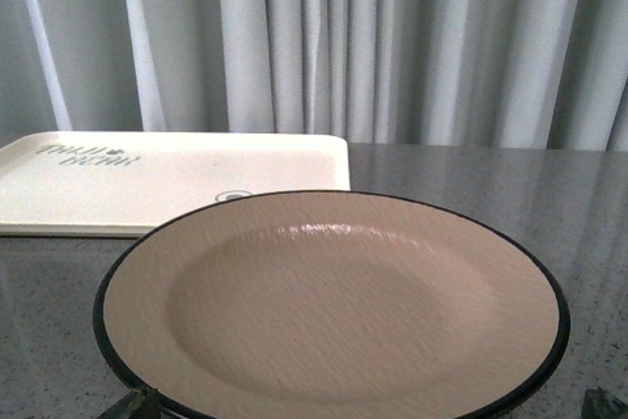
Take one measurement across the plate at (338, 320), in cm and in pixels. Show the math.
Real size: about 20.6 cm
Edges: (94, 320), (568, 320)
Size in the image = 568 - 94 = 474 px
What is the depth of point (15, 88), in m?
0.689
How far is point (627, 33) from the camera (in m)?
0.569
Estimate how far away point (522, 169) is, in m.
0.574
